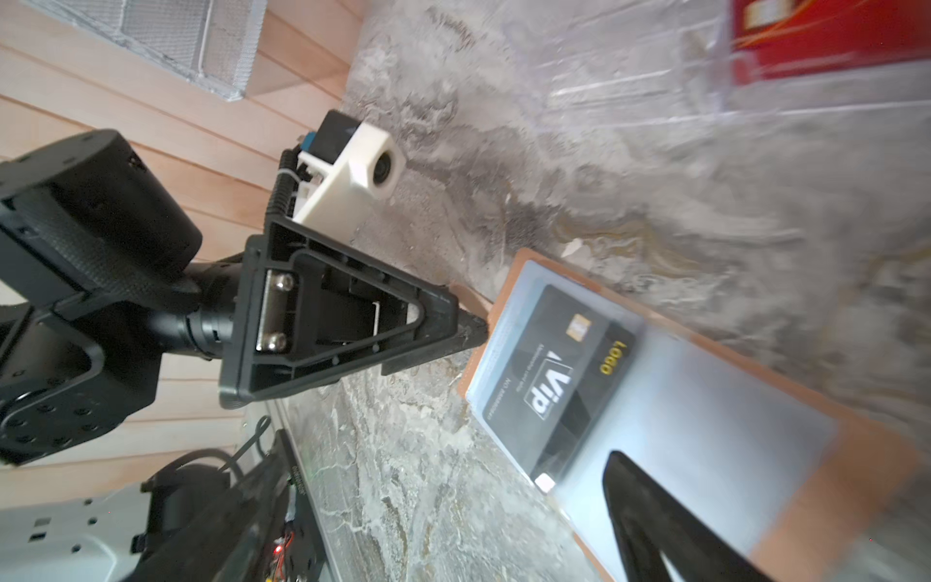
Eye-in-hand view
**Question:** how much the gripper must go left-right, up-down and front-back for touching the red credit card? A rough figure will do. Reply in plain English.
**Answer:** 13 cm right, 11 cm up and 8 cm forward from the fingertips.

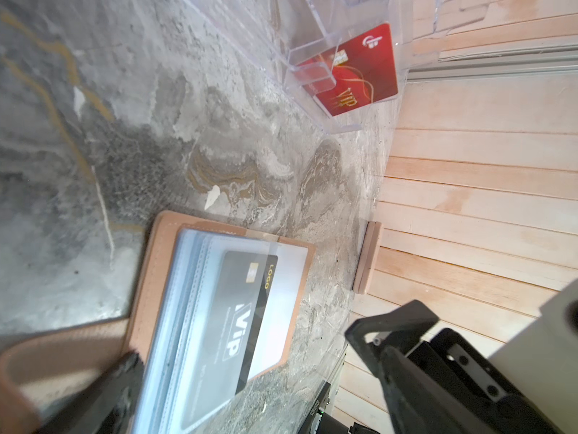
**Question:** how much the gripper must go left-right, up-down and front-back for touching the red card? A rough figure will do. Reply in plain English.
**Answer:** 7 cm right, 10 cm up and 12 cm forward from the fingertips.

